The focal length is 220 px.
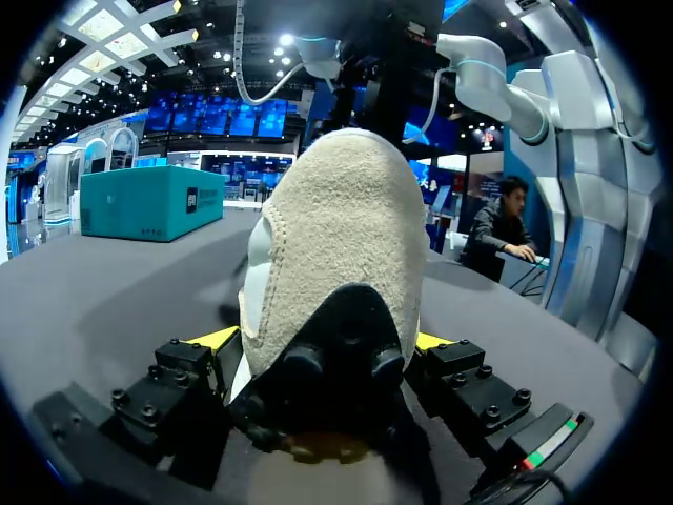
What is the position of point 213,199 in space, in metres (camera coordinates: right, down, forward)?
(-0.327, -0.148, 0.555)

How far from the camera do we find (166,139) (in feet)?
14.130

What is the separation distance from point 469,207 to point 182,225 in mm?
5041

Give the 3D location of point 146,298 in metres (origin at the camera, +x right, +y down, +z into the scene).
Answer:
(-0.175, 0.044, 0.156)

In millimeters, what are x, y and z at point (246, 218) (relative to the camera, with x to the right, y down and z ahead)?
(-282, -114, 712)

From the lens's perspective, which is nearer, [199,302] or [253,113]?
[199,302]

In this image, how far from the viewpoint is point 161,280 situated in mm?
196

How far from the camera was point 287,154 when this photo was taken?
5158 millimetres

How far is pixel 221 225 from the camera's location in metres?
0.544

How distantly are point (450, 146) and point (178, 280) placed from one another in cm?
329.6

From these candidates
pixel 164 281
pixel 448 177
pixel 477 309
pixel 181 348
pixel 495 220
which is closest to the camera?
pixel 181 348

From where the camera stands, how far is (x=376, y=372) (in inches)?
1.97

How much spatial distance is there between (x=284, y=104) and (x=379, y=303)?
605.2 cm

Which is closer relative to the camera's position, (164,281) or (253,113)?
(164,281)

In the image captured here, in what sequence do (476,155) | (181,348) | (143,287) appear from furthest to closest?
(476,155), (143,287), (181,348)

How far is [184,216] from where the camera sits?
15.00 inches

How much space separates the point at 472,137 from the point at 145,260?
5.951 m

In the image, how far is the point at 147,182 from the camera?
0.285 m

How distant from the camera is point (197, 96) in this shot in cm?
407.3

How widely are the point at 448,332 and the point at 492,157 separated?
5.037 metres

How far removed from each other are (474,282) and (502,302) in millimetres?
83

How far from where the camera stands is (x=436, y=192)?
8.149 feet

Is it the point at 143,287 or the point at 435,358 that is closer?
the point at 435,358
